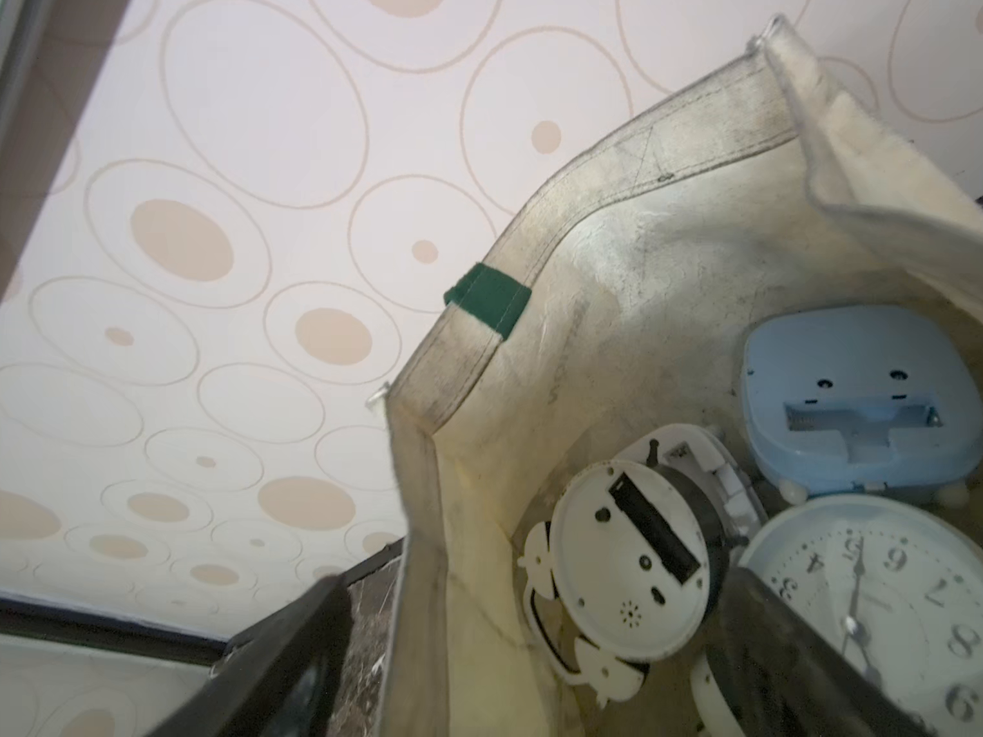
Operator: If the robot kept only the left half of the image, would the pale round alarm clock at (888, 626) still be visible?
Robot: No
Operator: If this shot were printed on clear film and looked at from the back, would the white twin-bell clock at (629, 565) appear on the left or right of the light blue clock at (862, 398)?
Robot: Right
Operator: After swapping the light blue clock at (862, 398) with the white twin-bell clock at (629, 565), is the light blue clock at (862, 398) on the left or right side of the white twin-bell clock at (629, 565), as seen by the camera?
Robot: Left
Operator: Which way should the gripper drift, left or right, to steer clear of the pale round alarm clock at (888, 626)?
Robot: Left
